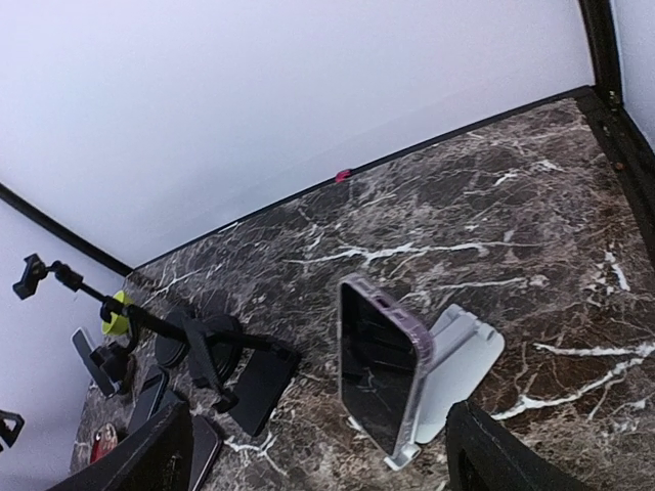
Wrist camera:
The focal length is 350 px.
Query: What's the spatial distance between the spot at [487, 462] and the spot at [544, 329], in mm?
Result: Approx. 219mm.
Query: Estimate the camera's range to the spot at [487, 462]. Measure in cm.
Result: Approx. 6.6cm.
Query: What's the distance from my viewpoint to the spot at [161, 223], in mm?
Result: Approx. 737mm.
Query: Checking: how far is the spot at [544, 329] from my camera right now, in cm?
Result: Approx. 23.4cm.
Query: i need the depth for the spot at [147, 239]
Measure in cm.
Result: Approx. 81.3cm.
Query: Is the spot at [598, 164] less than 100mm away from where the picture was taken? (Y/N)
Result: N.
